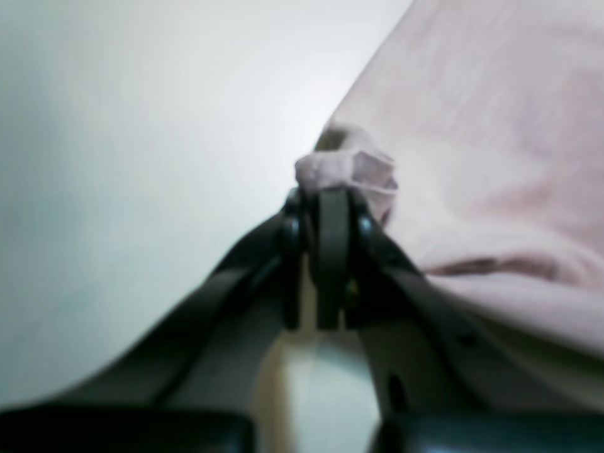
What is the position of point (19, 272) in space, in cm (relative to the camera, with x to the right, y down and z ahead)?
(-14.5, 2.4, 18.1)

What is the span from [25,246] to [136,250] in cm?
5.7

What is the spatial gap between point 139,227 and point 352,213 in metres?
0.134

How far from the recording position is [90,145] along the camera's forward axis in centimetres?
19.9

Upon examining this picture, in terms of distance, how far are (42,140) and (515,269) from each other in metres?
0.274

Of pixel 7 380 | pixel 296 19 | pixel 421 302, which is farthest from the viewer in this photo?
pixel 296 19

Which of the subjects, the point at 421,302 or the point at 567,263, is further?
the point at 567,263

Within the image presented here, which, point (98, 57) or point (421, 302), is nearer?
point (421, 302)

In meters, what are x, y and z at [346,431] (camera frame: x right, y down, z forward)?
(0.022, 0.102, 0.167)

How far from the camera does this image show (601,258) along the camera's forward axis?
0.189 meters

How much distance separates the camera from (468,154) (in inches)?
7.81

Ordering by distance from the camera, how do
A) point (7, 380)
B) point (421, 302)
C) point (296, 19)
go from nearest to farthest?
1. point (421, 302)
2. point (7, 380)
3. point (296, 19)

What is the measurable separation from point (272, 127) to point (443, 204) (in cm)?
10.9

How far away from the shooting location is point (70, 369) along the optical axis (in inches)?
6.72

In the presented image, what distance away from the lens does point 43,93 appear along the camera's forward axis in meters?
0.205

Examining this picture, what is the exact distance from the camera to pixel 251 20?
22.3 cm

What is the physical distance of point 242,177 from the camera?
0.198 meters

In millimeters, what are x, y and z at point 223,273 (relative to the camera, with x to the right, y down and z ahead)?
(-18, 11, 81)

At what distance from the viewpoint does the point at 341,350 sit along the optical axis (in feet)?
0.580

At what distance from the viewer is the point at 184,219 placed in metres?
0.191

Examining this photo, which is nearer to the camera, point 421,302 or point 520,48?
point 421,302

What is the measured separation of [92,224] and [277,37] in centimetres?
15.8

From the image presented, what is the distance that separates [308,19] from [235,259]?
0.201 meters
